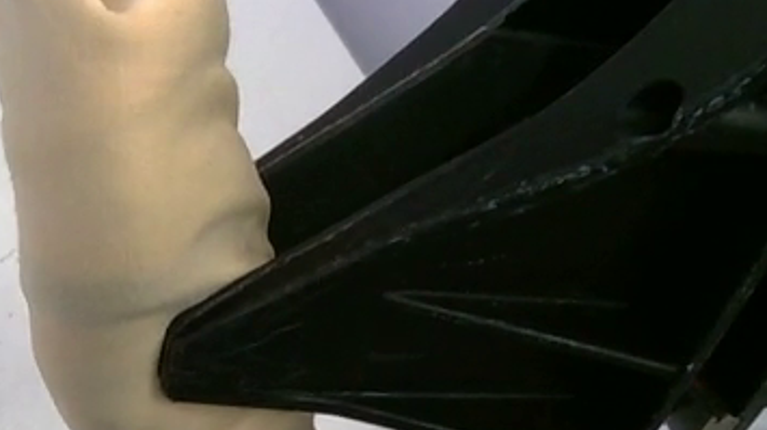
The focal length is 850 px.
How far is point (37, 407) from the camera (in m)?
0.424
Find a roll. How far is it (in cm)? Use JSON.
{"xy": [132, 199], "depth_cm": 11.5}
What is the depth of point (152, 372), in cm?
12.8
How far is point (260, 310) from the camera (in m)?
0.123
